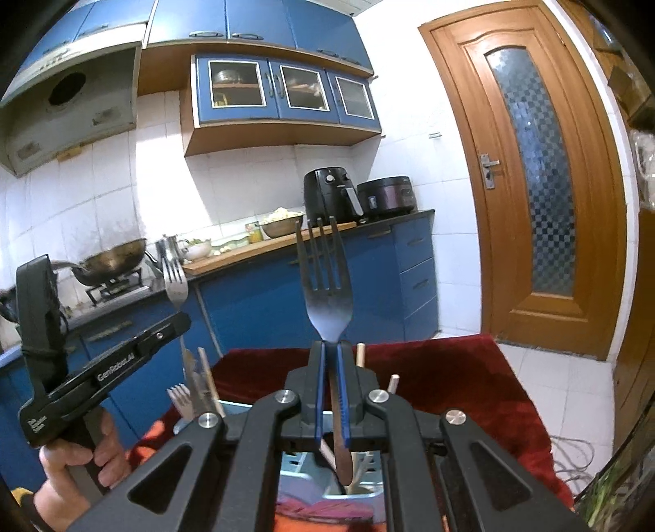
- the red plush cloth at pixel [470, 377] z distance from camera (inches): 12
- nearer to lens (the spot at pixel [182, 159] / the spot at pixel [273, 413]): spot at pixel [273, 413]
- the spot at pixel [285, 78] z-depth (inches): 35
